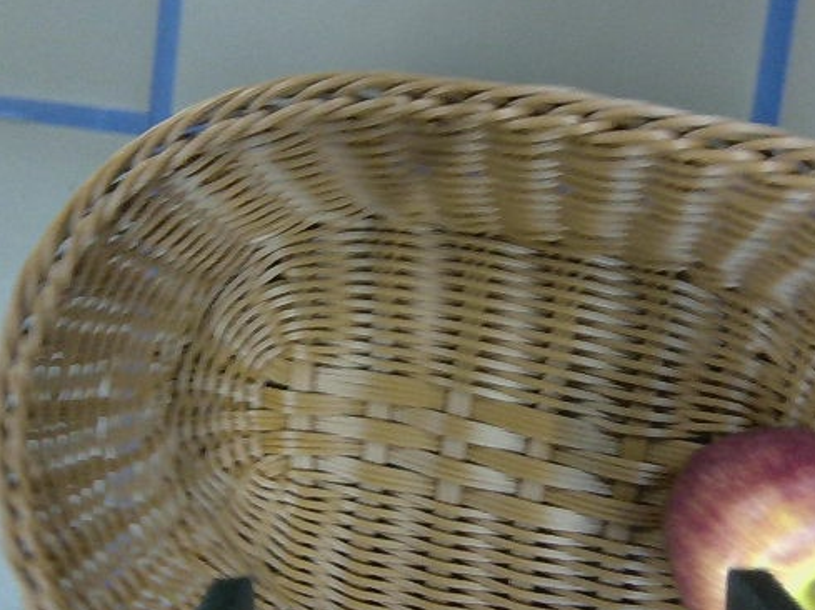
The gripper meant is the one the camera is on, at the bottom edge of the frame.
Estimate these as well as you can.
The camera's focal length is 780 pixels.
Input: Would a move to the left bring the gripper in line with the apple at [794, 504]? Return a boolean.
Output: false
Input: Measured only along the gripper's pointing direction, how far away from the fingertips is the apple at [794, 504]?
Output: about 2.7 inches
